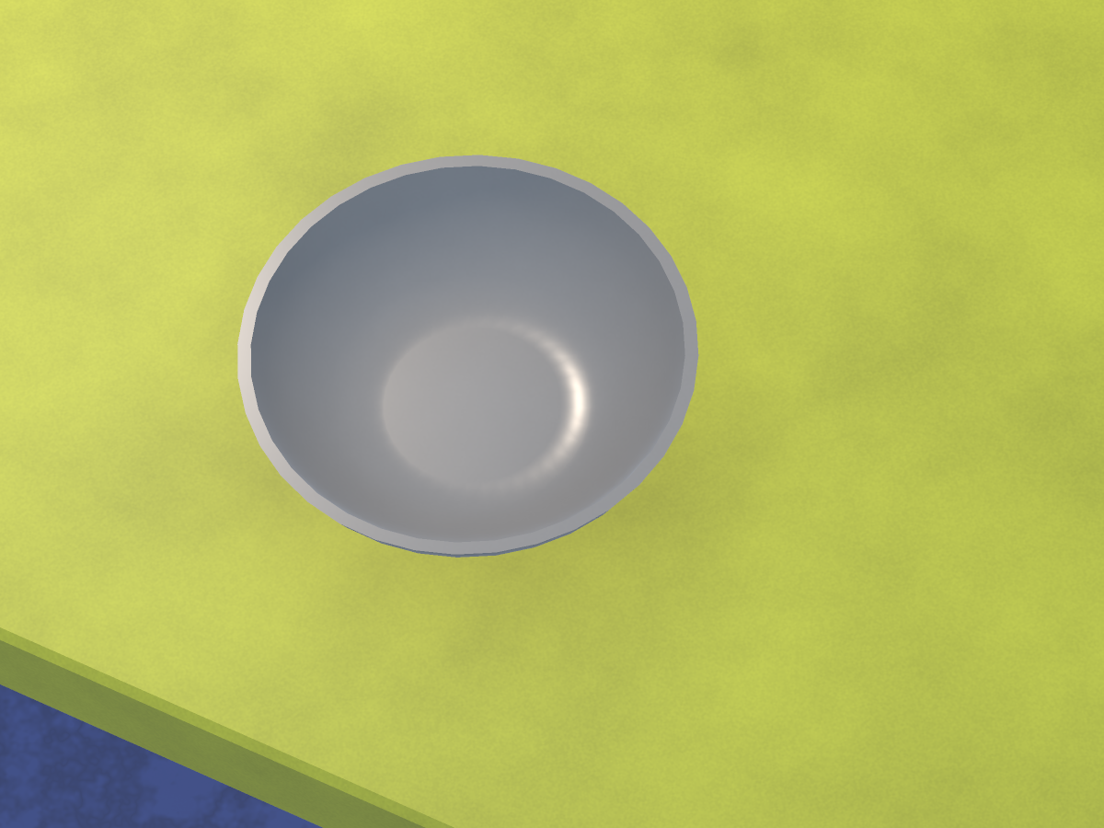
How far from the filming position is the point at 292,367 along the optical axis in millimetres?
1077

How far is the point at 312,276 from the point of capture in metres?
1.08

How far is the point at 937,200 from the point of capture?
1111 mm

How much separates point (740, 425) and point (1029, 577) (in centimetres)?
7.5

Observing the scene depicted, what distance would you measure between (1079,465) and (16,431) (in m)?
0.24

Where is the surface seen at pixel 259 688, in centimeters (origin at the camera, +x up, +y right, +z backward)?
(-6.1, -6.5, -105.3)

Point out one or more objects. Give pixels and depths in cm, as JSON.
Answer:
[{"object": "bowl", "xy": [467, 355], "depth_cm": 108.9}]

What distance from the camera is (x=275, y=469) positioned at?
3.545 ft

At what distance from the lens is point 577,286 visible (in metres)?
1.09

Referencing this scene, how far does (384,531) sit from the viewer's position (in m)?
1.04

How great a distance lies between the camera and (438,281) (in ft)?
3.60

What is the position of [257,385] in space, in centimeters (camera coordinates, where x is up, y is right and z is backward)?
(0.6, -6.6, -106.1)

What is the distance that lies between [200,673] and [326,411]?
0.07 metres

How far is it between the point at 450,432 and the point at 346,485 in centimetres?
2.9

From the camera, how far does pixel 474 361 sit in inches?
42.86
